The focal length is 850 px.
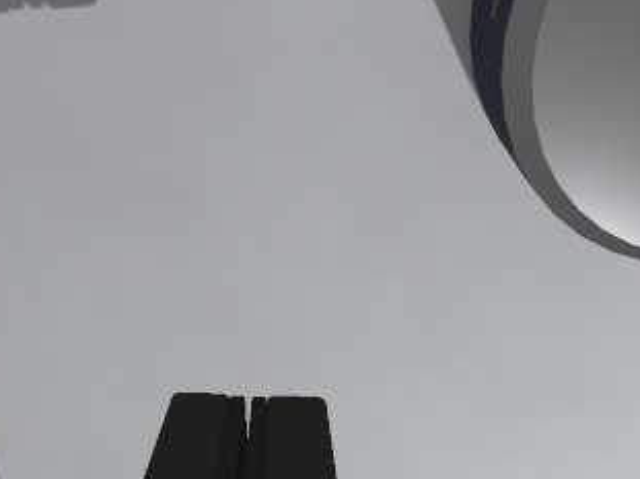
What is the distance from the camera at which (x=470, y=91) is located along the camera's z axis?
7.20 inches

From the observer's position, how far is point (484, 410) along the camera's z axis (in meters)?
0.222

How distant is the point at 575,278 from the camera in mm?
205

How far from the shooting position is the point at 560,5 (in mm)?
141

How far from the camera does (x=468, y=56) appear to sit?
0.179 metres

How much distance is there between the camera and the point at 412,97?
18.3 cm

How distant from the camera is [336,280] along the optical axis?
20.1 centimetres
